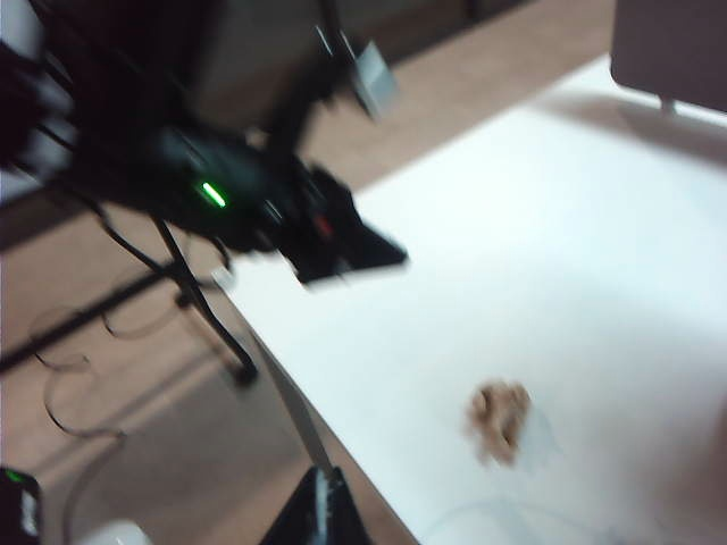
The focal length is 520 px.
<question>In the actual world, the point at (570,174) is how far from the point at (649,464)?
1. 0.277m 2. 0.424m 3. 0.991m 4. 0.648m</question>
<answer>2.</answer>
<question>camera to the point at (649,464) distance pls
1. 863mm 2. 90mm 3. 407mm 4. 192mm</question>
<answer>3.</answer>
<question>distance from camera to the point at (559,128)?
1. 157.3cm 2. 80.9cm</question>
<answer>2.</answer>
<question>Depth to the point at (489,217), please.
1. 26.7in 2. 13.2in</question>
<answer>1.</answer>
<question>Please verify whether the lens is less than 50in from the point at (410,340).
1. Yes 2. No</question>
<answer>1.</answer>
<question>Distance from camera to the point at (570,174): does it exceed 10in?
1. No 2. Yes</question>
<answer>2.</answer>
